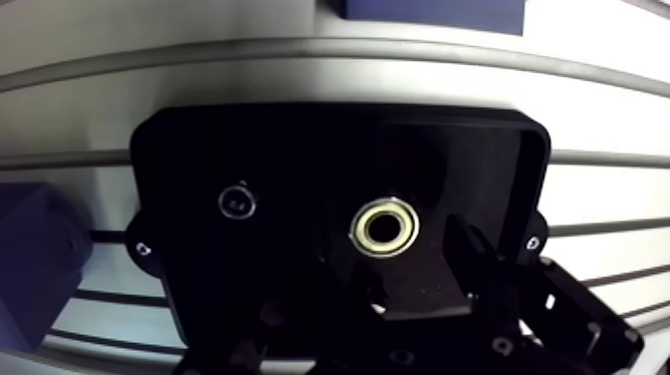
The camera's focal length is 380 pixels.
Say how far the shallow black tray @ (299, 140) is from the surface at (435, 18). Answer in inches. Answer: 3
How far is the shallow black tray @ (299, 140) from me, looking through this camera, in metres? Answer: 0.17
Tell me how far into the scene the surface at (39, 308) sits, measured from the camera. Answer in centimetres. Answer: 17
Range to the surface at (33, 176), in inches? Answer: 7
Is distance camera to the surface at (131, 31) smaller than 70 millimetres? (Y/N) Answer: N
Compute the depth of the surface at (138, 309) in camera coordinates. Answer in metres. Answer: 0.23
